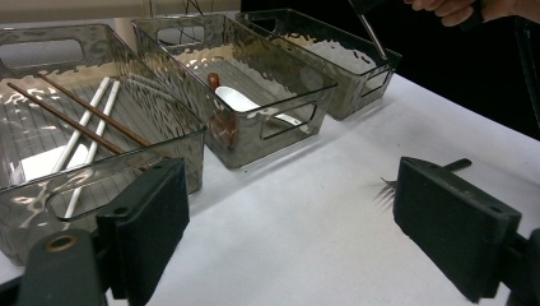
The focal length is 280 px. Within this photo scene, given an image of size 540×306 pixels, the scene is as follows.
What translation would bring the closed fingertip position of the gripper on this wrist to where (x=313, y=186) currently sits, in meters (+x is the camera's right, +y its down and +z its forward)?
(0.040, 0.030, 0.194)

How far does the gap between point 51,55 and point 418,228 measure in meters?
0.449

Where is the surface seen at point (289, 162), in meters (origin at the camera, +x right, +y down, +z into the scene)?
(0.024, 0.011, 0.330)

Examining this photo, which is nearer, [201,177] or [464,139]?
[201,177]

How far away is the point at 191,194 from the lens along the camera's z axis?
27.1 centimetres

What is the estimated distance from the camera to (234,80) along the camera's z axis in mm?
453

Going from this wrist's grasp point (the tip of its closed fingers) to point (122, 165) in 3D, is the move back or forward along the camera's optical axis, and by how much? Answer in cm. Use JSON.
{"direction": "forward", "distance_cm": 8.0}

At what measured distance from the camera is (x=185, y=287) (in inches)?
8.11

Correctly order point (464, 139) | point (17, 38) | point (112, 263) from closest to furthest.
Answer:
point (112, 263) → point (17, 38) → point (464, 139)

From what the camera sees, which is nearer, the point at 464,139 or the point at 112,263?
the point at 112,263

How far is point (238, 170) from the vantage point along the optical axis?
0.306 metres

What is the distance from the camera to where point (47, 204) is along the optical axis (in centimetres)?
17.5

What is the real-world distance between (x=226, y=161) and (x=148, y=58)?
0.197m

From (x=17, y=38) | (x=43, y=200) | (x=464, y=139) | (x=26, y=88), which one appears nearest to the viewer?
(x=43, y=200)

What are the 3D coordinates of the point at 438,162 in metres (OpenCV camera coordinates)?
(0.236, 0.013, 0.383)

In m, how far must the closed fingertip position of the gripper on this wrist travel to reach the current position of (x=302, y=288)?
0.148

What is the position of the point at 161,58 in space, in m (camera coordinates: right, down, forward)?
(-0.135, -0.118, 0.342)

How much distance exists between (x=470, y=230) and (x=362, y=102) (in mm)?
392

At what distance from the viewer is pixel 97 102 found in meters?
0.338

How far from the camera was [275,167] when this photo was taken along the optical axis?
32.0cm

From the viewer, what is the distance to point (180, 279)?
209 millimetres

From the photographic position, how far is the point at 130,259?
0.062 metres

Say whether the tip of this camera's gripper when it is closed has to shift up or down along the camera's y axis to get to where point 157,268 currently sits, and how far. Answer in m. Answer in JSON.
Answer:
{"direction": "down", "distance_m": 0.023}

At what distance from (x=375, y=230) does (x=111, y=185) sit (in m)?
0.259

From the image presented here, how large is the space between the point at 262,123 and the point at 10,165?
0.241 m

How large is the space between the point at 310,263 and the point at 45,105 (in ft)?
1.094

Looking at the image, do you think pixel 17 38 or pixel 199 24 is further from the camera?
pixel 199 24
